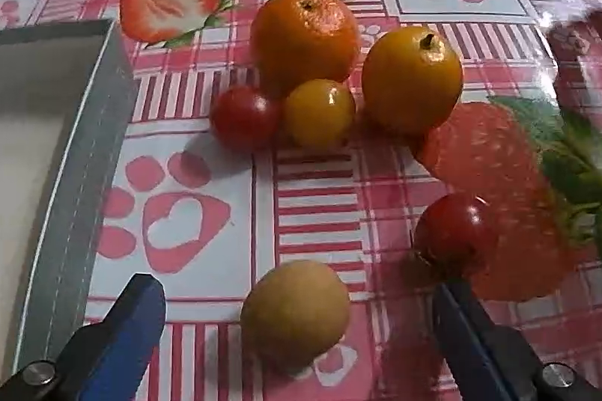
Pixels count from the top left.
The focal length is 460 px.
To drag the yellow fruit at [297, 312] across to the red tomato at [243, 117], does it go up or down in the image? Answer: up
Looking at this image, is the red tomato at [243, 117] too wide for a gripper whose fingers open to 1 cm? (Y/N) Answer: Y
